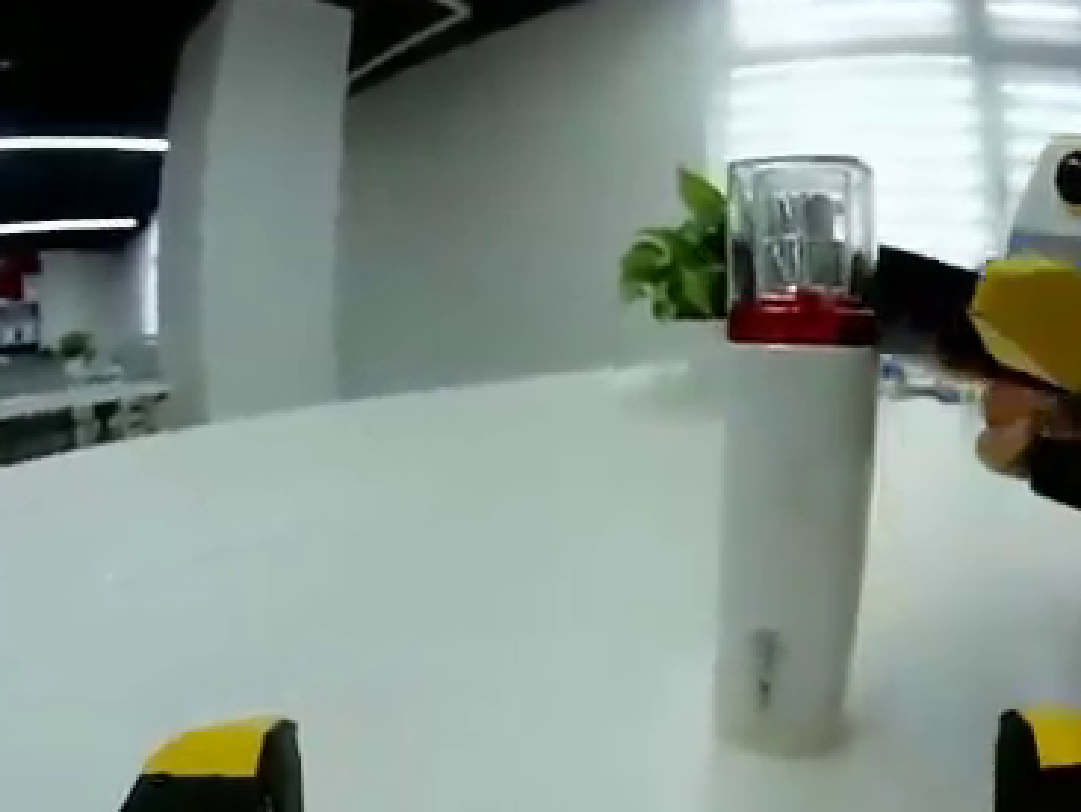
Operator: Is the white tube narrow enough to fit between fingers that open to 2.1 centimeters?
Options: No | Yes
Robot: No
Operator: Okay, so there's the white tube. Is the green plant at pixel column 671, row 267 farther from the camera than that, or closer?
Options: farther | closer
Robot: farther
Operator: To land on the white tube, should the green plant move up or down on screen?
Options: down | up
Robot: down
